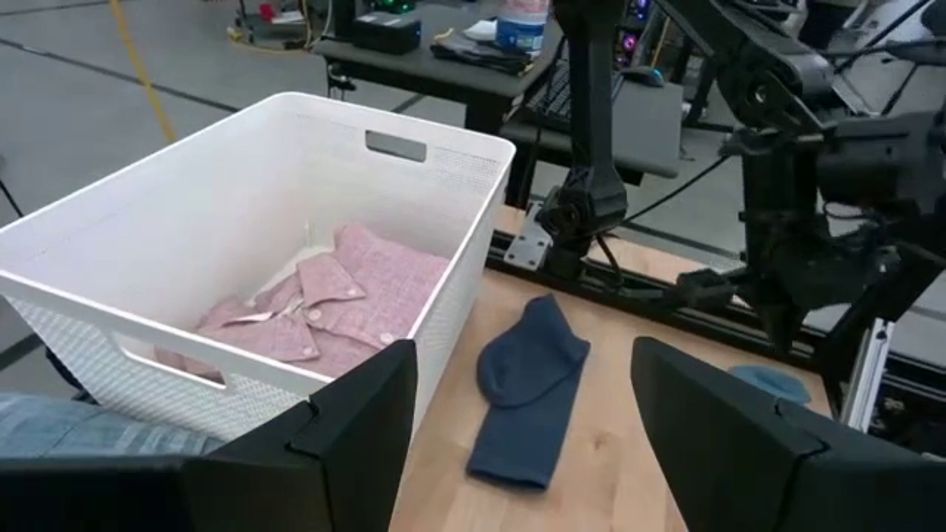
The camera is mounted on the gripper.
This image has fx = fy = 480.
- How much up or down, in tool terms, separates the jaws' aim from the grey-blue cloth near (50, 427)?
[1] up 15.5 cm [2] down 15.5 cm
- [2]
